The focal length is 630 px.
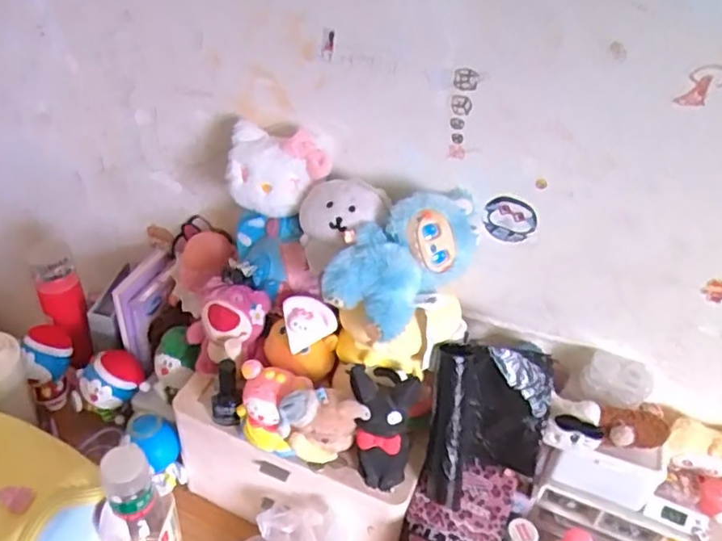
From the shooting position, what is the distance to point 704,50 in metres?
0.46

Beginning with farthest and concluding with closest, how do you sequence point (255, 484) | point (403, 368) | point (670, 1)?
point (255, 484) > point (403, 368) > point (670, 1)

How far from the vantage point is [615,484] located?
0.63 metres

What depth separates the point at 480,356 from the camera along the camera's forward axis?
1.879 ft

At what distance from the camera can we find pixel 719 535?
0.63 m

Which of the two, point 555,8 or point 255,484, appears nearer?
point 555,8

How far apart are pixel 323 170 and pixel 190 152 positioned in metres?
0.18

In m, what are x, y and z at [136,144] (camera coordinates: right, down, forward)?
(-0.261, -0.147, 0.720)

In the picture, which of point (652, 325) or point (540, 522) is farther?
point (540, 522)

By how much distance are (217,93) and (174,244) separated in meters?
0.24

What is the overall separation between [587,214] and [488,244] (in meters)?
0.09

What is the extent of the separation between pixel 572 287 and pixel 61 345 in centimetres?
60.5

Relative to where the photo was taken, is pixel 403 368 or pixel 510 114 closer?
pixel 510 114

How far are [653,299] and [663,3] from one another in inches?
10.09

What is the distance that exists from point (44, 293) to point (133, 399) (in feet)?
0.58

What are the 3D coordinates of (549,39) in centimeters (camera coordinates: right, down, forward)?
(14.1, -17.4, 48.7)

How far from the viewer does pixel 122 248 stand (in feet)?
2.80

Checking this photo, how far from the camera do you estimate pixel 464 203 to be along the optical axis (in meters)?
0.59

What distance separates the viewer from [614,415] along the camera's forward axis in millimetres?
600

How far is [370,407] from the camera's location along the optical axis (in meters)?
0.56

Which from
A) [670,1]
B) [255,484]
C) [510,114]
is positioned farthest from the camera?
[255,484]

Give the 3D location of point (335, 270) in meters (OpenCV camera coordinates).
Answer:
(-0.022, 0.000, 0.545)

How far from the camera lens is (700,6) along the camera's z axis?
1.450ft
